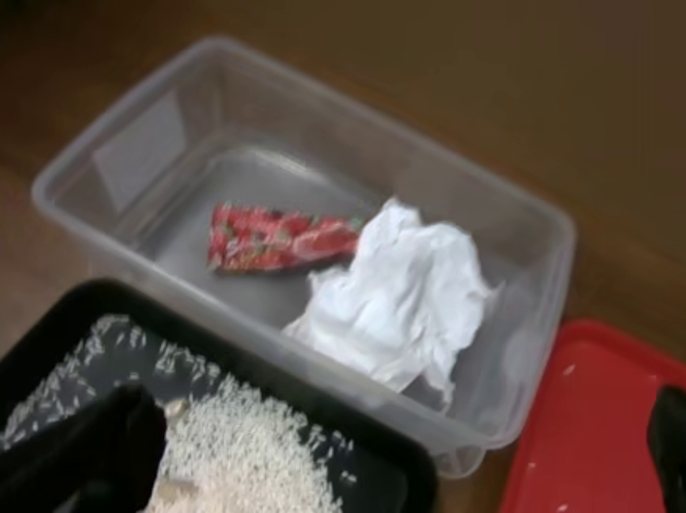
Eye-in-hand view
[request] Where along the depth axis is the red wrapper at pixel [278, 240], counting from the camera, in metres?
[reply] 0.413
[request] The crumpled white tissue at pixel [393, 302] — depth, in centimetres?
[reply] 36.9
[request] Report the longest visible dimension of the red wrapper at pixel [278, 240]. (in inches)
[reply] 4.4
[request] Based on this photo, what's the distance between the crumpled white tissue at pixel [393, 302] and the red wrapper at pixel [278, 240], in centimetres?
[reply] 11.4
